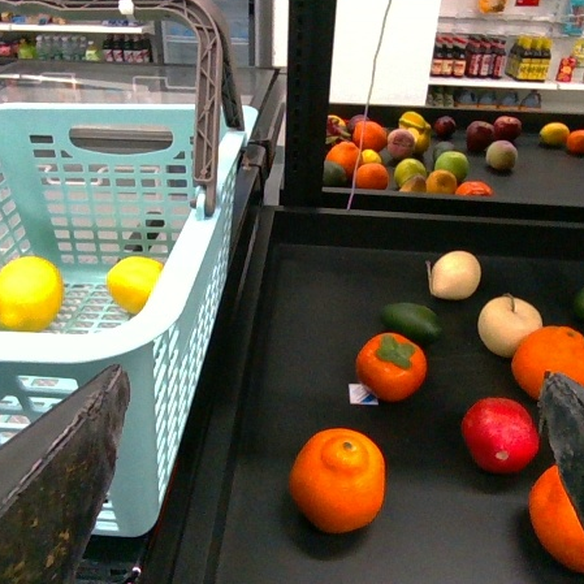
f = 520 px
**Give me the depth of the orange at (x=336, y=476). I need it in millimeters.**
456 mm

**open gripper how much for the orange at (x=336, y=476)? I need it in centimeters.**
8.7 cm

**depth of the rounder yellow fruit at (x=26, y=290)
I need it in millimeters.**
465 mm

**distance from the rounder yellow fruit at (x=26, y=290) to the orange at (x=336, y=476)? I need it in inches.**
12.7 in

